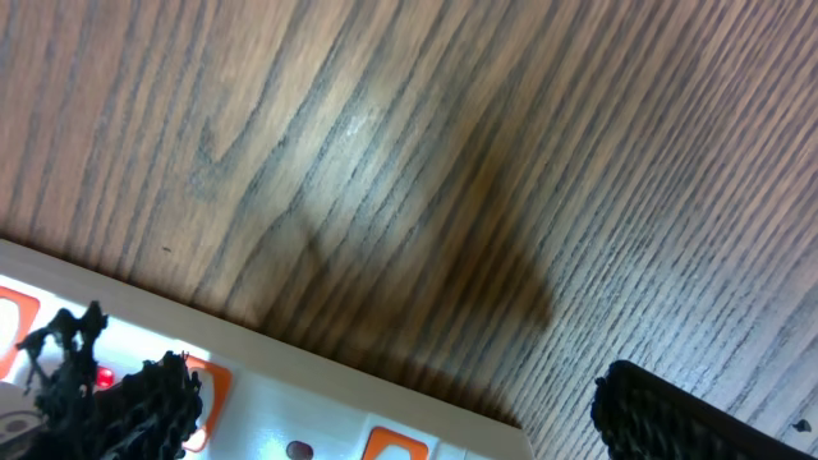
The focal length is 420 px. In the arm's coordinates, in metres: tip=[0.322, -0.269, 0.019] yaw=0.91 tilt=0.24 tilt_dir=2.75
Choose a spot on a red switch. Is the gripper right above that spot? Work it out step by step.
Red switch: at (106, 371)
Going straight down, the gripper lands at: (411, 329)
Gap right in the picture ≈ -0.077 m
Gap up in the picture ≈ -0.004 m
Picture right, in the arm's axes = (cos(yaw), sin(yaw)) = (cos(0.91), sin(0.91)) = (0.614, 0.790)
Picture up, in the arm's axes = (-sin(yaw), cos(yaw)) = (-0.790, 0.614)
Move = gap right × picture right + gap up × picture up = -0.077 × (0.614, 0.790) + (-0.004) × (-0.790, 0.614) = (-0.044, -0.063) m
Goal = tip + move = (0.322, -0.269) + (-0.044, -0.063) = (0.278, -0.332) m
Distance to move = √((-0.044)² + (-0.063)²) = 0.077 m
Lined up (within 0.02 m)? 0.077 ≥ 0.02, so no
